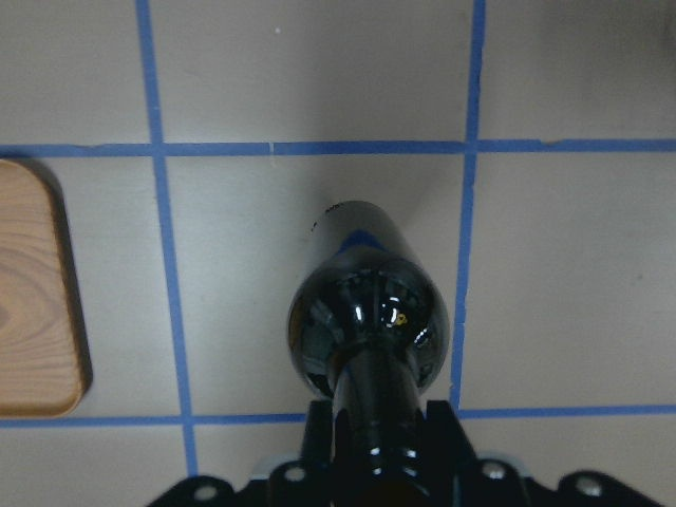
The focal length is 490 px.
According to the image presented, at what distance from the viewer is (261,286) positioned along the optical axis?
0.41 meters

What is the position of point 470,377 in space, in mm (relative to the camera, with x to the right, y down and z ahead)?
(114, 111, 435)

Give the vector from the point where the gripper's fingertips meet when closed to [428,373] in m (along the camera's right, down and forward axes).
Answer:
(0.023, -0.009, 0.039)

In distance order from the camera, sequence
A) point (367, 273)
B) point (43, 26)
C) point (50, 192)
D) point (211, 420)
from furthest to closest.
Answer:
point (211, 420), point (50, 192), point (43, 26), point (367, 273)

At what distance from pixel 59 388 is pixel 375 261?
14.18 inches

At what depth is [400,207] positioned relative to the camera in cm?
39.1

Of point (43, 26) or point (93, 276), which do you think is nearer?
point (43, 26)

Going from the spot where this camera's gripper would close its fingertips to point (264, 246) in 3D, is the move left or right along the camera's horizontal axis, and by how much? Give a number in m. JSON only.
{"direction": "left", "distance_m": 0.075}

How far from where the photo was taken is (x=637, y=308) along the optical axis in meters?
0.42

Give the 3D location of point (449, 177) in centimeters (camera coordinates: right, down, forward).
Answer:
(8.4, -5.9, 38.5)

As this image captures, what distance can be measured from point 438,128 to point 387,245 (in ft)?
0.58

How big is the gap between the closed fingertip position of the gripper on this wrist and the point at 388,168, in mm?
255

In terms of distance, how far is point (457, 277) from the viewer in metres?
0.41

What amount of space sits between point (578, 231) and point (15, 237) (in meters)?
0.45

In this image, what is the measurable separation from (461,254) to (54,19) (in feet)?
1.15

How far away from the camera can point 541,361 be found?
1.417 feet

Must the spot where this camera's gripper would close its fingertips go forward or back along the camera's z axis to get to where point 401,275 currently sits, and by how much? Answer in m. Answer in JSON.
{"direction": "forward", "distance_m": 0.039}

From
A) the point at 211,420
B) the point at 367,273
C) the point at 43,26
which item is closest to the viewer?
the point at 367,273

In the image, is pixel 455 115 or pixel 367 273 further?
pixel 455 115

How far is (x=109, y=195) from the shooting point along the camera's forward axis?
382mm

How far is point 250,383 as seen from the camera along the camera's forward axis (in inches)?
16.98

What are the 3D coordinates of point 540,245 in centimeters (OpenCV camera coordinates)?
(16.3, -0.6, 40.3)

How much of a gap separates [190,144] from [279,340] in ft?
0.58

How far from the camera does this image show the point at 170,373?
42.6 cm

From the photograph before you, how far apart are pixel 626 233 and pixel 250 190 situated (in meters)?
0.31

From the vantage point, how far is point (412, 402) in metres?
0.15

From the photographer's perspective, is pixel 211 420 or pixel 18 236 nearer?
pixel 18 236
